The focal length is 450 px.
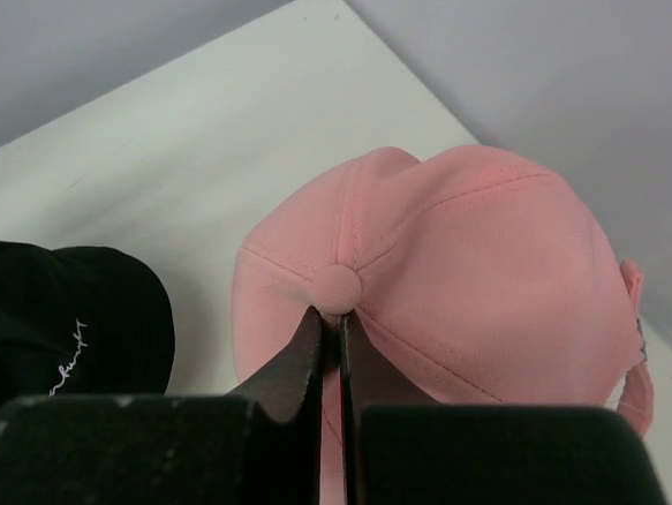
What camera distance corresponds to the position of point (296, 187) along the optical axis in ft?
1.983

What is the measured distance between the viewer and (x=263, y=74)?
69.0 centimetres

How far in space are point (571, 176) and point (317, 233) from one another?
1.425 ft

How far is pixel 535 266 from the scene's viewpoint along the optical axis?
15.5 centimetres

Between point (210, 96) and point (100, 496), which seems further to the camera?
point (210, 96)

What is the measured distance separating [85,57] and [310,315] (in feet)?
2.451

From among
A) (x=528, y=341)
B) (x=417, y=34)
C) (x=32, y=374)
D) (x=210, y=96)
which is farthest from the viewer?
(x=210, y=96)

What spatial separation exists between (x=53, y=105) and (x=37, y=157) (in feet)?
0.390

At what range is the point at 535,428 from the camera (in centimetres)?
3.3

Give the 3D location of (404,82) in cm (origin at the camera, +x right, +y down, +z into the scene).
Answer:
(10.0, -25.0, 66.5)

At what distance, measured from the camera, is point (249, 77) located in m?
0.688

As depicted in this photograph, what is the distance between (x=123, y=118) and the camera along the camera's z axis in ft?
2.212

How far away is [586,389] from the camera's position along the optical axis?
6.00 inches

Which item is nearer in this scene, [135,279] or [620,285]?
[620,285]

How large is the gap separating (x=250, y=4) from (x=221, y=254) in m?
0.473

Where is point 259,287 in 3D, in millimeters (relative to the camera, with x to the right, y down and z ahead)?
(-27, 12, 160)

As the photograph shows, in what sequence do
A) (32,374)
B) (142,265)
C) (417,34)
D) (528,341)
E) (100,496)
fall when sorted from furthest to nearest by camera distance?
1. (417,34)
2. (142,265)
3. (32,374)
4. (528,341)
5. (100,496)

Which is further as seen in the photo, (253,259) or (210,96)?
(210,96)

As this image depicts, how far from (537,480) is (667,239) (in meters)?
0.492

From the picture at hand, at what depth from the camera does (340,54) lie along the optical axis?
0.694 metres

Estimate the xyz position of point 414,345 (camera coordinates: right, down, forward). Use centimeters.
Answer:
(2.5, 3.0, 14.6)

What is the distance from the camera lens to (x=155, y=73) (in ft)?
2.318

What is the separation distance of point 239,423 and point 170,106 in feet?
2.378
